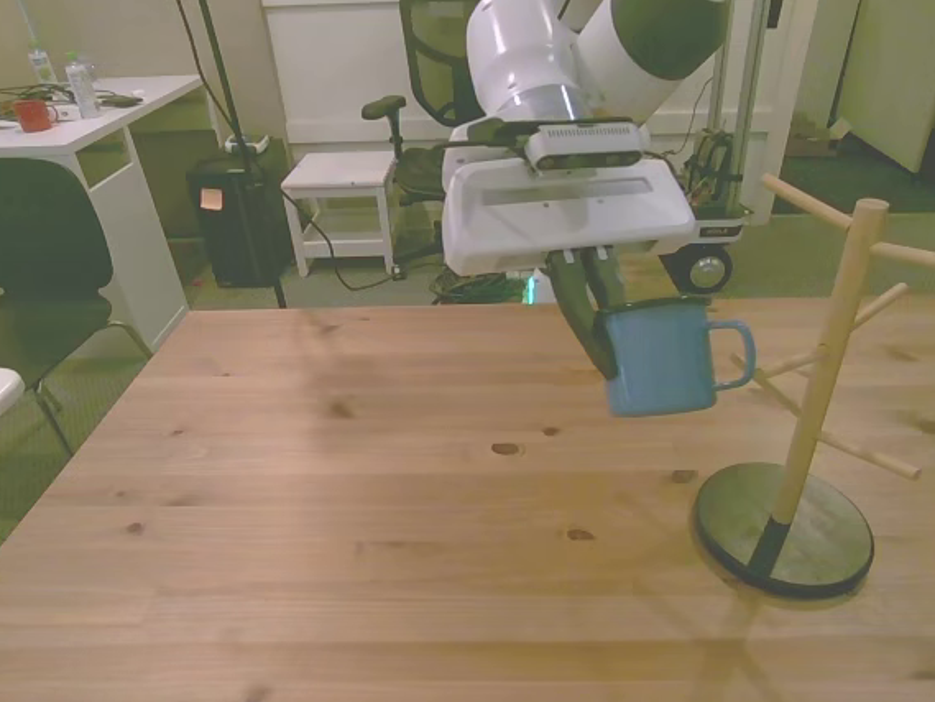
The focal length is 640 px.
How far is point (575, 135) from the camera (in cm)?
49.1
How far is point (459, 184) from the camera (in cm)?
47.8
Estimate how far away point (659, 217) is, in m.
0.51
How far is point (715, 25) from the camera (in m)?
0.50
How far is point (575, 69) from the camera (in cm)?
55.8
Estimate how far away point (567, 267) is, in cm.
48.5
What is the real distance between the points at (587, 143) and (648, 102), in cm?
9.1
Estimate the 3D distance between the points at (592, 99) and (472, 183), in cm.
15.7
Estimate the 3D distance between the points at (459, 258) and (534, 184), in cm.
8.8
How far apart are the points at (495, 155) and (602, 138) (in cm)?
15.0
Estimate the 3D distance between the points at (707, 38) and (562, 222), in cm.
18.3
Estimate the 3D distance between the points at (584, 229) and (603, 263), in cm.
3.0
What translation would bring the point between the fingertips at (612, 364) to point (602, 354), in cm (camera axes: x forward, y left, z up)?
-0.8, 0.9, 0.7
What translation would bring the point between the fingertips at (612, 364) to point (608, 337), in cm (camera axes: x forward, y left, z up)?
-0.5, 0.3, 1.9
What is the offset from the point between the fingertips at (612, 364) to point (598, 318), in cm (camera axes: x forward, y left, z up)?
-0.1, 1.0, 3.4
